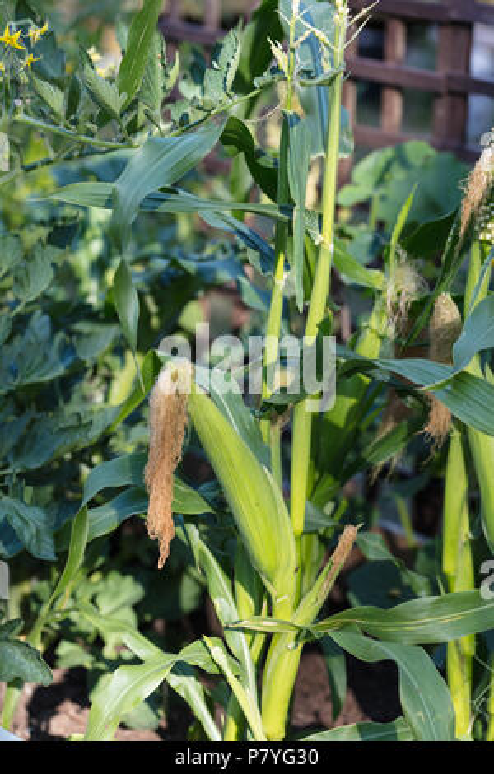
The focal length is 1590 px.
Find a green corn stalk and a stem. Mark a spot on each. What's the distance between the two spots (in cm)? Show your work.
Green corn stalk: pixel (460, 580), depth ~ 124.5 cm
Stem: pixel (316, 287), depth ~ 115.1 cm
Offset in the image plane ~ 25.2 cm
Depth offset = 124.5 - 115.1 = 9.4 cm
Total distance = sqrt(offset in the image plane**2 + depth offset**2) = sqrt(25.2**2 + 9.4**2) = 26.9 cm
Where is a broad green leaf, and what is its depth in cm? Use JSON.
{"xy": [163, 201], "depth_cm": 116.8}
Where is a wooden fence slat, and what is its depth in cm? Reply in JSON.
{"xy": [452, 102], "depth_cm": 171.2}
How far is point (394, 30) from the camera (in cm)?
177.7
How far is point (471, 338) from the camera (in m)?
1.070
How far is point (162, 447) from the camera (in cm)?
106.4
